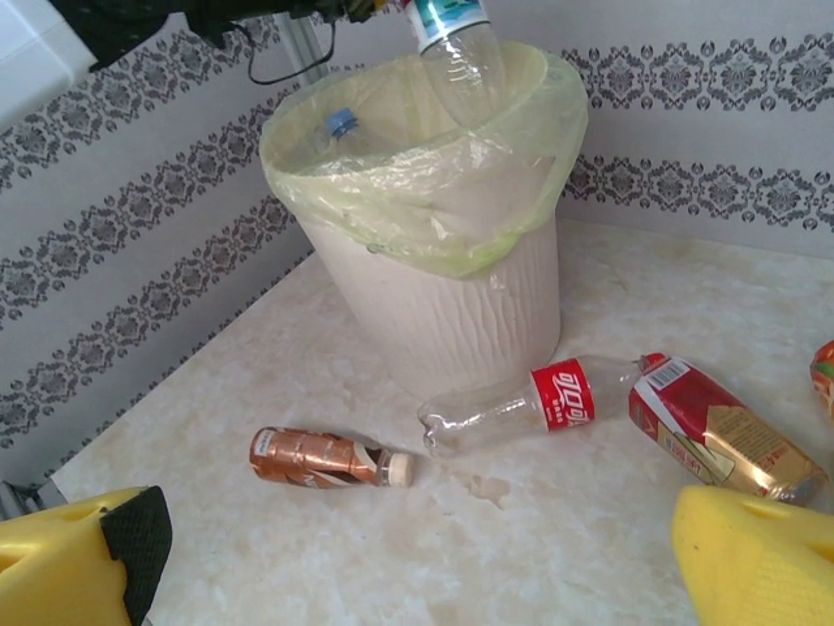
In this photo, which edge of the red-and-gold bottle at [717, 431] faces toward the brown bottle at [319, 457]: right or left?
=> Left
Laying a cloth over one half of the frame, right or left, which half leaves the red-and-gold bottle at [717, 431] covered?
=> Right
